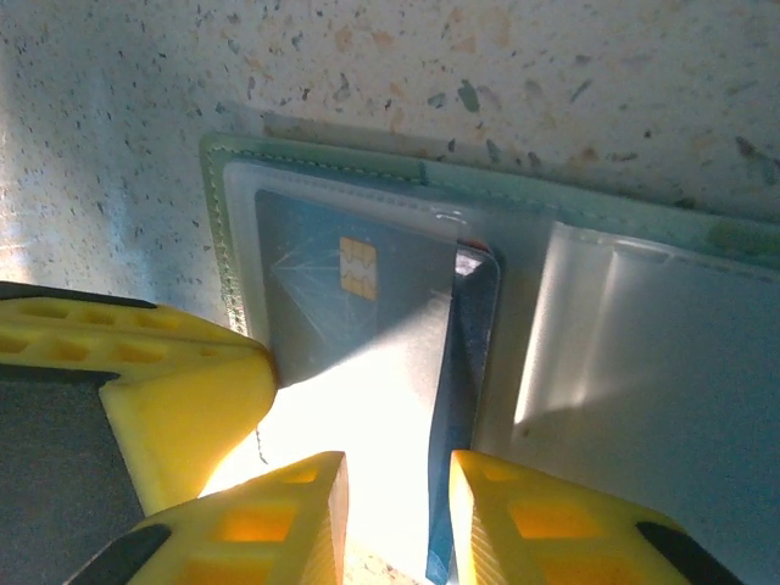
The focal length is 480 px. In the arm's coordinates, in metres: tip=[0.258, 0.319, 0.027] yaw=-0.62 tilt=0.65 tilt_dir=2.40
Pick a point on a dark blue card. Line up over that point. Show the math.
Dark blue card: at (463, 390)
Where the gripper would land: (426, 447)
Offset right in the image ≈ 0.008 m
Offset up in the image ≈ 0.018 m
Image right, in the arm's axes = (cos(yaw), sin(yaw)) = (cos(-0.62), sin(-0.62)) = (0.814, -0.581)
Image up, in the arm's axes = (-sin(yaw), cos(yaw)) = (0.581, 0.814)
Move = offset right × image right + offset up × image up = 0.008 × (0.814, -0.581) + 0.018 × (0.581, 0.814) = (0.017, 0.010) m
Target = tip + move = (0.258, 0.319) + (0.017, 0.010) = (0.275, 0.329) m
Distance to move = √(0.017² + 0.010²) = 0.01972 m
Lined up to begin with (within 0.02 m)? 0.01972 < 0.02, so yes
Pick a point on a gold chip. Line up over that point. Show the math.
Gold chip: at (358, 268)
Where the gripper would land: (426, 447)
Offset right in the image ≈ -0.015 m
Offset up in the image ≈ 0.038 m
Image right, in the arm's axes = (cos(yaw), sin(yaw)) = (cos(-0.62), sin(-0.62)) = (0.814, -0.581)
Image up, in the arm's axes = (-sin(yaw), cos(yaw)) = (0.581, 0.814)
Move = offset right × image right + offset up × image up = -0.015 × (0.814, -0.581) + 0.038 × (0.581, 0.814) = (0.010, 0.040) m
Target = tip + move = (0.258, 0.319) + (0.010, 0.040) = (0.268, 0.359) m
Distance to move = √(0.010² + 0.040²) = 0.041 m
Lined up to begin with (within 0.02 m)? 0.041 ≥ 0.02, so no
